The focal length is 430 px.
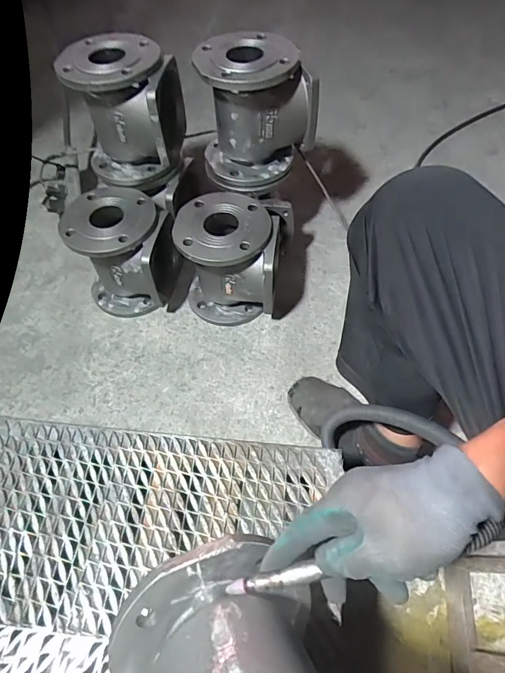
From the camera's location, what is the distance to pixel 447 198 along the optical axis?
39.7cm

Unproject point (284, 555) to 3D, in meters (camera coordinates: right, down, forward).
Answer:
(0.026, 0.176, 0.344)

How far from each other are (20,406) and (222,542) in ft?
1.986

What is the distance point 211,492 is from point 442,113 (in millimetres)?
1102

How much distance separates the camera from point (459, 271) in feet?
1.319

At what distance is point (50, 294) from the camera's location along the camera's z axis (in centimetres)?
94.1

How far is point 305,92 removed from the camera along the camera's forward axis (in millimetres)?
696

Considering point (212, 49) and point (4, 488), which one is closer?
point (4, 488)

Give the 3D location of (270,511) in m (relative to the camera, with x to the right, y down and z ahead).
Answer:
(0.021, 0.207, 0.508)

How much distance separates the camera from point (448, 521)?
0.916ft

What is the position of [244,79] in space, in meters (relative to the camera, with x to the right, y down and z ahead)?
(-0.012, -0.385, 0.643)

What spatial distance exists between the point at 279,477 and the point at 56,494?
27.6 cm

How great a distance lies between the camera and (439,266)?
1.315 feet

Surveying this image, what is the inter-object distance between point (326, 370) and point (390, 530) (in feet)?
1.762

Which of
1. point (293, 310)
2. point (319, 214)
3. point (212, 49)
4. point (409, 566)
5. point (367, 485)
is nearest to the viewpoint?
point (409, 566)

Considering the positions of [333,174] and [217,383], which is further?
[333,174]

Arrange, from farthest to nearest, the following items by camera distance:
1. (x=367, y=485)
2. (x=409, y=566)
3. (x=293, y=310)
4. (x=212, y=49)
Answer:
(x=293, y=310)
(x=212, y=49)
(x=367, y=485)
(x=409, y=566)

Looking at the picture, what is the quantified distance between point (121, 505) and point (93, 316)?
49.0 cm

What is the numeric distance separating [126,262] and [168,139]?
235 millimetres

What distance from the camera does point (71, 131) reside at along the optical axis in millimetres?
1176

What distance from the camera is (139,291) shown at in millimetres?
856

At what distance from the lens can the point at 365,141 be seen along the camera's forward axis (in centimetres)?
109.0

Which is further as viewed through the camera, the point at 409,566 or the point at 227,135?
the point at 227,135
